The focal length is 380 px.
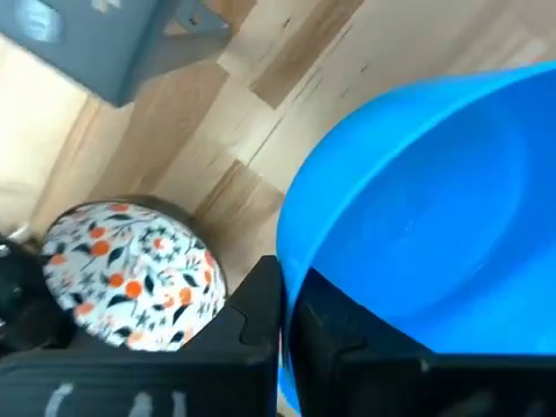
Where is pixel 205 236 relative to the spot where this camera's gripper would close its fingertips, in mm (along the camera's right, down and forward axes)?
(-56, 1, 167)

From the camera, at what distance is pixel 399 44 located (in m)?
0.209

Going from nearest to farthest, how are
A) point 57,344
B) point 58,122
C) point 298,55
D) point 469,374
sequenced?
point 469,374 → point 298,55 → point 58,122 → point 57,344

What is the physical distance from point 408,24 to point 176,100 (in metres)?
0.139

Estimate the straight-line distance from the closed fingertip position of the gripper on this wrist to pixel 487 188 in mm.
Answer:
84

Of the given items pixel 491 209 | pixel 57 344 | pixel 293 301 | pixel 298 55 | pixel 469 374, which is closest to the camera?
pixel 469 374

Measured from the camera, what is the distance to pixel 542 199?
0.453 ft

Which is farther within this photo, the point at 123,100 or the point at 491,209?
the point at 491,209

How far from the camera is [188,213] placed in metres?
0.269

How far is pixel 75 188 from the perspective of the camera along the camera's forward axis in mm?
267

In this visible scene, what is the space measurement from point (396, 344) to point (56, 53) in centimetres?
9.9

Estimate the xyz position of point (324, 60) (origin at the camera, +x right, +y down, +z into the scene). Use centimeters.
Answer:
(2.6, -8.4, 21.5)

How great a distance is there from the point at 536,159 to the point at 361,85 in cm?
11.1

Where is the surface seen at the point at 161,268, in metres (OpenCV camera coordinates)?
(-0.089, 0.045, 0.279)

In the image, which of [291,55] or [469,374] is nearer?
[469,374]

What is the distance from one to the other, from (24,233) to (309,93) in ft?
0.813

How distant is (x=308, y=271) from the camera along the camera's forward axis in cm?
9.4

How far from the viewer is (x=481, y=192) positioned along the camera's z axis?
0.464 feet

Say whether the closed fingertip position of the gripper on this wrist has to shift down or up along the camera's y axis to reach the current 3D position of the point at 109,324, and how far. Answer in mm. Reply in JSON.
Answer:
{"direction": "down", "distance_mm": 63}

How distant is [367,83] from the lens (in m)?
0.219

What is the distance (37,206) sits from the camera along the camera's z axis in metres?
0.278

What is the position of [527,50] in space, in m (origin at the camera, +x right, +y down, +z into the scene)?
(0.131, -0.083, 0.206)

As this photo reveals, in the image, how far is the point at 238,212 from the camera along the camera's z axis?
0.870ft

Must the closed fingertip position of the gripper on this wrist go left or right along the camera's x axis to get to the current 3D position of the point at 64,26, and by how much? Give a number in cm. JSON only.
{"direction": "left", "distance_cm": 5.3}

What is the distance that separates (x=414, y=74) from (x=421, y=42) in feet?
0.055

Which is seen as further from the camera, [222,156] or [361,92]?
[222,156]
